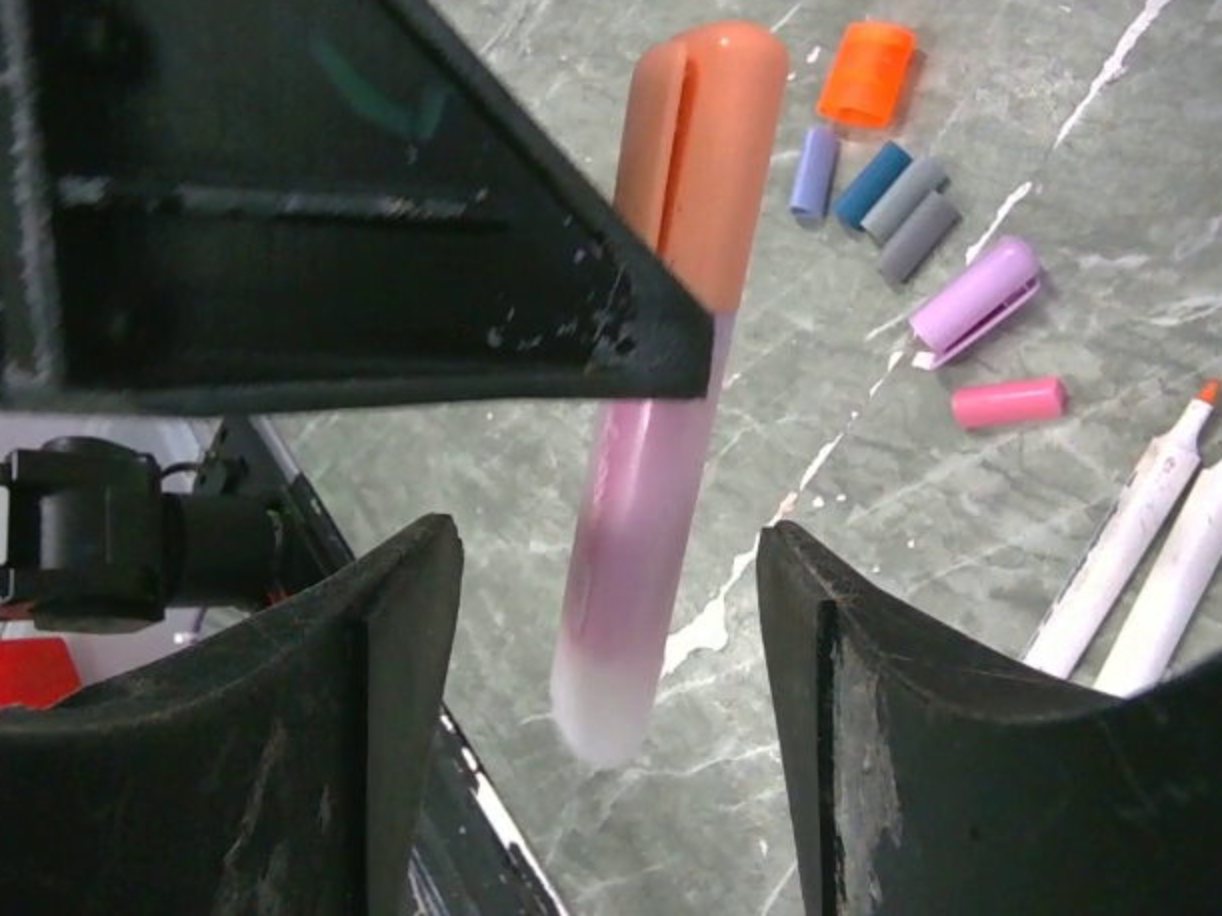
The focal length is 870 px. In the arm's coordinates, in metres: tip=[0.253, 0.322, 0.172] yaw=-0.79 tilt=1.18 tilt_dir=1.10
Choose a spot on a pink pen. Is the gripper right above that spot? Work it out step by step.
Pink pen: pixel (705, 97)
Going straight down, the gripper lands at: (608, 540)
Gap right in the picture: about 0.038 m
Gap up in the picture: about 0.057 m
Picture right, in the arm's axes = (cos(yaw), sin(yaw)) = (cos(-0.79), sin(-0.79)) = (0.704, -0.710)
Picture up, in the arm's axes = (-sin(yaw), cos(yaw)) = (0.710, 0.704)
Move = gap right * picture right + gap up * picture up = 0.038 * (0.704, -0.710) + 0.057 * (0.710, 0.704) = (0.067, 0.013) m
New position = tip + move = (0.253, 0.322) + (0.067, 0.013) = (0.320, 0.335) m
Length of the move = sqrt(0.067^2 + 0.013^2) = 0.068 m
Lined up (within 0.02 m)? 0.068 >= 0.02, so no
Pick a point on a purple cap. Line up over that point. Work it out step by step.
Purple cap: pixel (995, 287)
Going straight down, the gripper lands at: (608, 540)
Gap right in the picture: about 0.030 m
Gap up in the picture: about 0.081 m
Picture right, in the arm's axes = (cos(yaw), sin(yaw)) = (cos(-0.79), sin(-0.79)) = (0.704, -0.710)
Picture up, in the arm's axes = (-sin(yaw), cos(yaw)) = (0.710, 0.704)
Move = gap right * picture right + gap up * picture up = 0.030 * (0.704, -0.710) + 0.081 * (0.710, 0.704) = (0.079, 0.036) m
New position = tip + move = (0.253, 0.322) + (0.079, 0.036) = (0.332, 0.358) m
Length of the move = sqrt(0.079^2 + 0.036^2) = 0.087 m
Lined up to begin with (within 0.02 m)? 0.087 >= 0.02, so no
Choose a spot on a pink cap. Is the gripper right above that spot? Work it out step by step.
Pink cap: pixel (1023, 401)
Going straight down, the gripper lands at: (608, 540)
Gap right in the picture: about 0.032 m
Gap up in the picture: about 0.048 m
Picture right, in the arm's axes = (cos(yaw), sin(yaw)) = (cos(-0.79), sin(-0.79)) = (0.704, -0.710)
Picture up, in the arm's axes = (-sin(yaw), cos(yaw)) = (0.710, 0.704)
Move = gap right * picture right + gap up * picture up = 0.032 * (0.704, -0.710) + 0.048 * (0.710, 0.704) = (0.057, 0.011) m
New position = tip + move = (0.253, 0.322) + (0.057, 0.011) = (0.310, 0.333) m
Length of the move = sqrt(0.057^2 + 0.011^2) = 0.058 m
Lined up (within 0.02 m)? 0.058 >= 0.02, so no
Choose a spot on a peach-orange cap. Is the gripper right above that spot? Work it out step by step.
Peach-orange cap: pixel (877, 51)
Going straight down, the gripper lands at: (608, 540)
Gap right in the picture: about -0.001 m
Gap up in the picture: about 0.174 m
Picture right, in the arm's axes = (cos(yaw), sin(yaw)) = (cos(-0.79), sin(-0.79)) = (0.704, -0.710)
Picture up, in the arm's axes = (-sin(yaw), cos(yaw)) = (0.710, 0.704)
Move = gap right * picture right + gap up * picture up = -0.001 * (0.704, -0.710) + 0.174 * (0.710, 0.704) = (0.123, 0.123) m
New position = tip + move = (0.253, 0.322) + (0.123, 0.123) = (0.376, 0.445) m
Length of the move = sqrt(0.123^2 + 0.123^2) = 0.174 m
Lined up (within 0.02 m)? 0.174 >= 0.02, so no
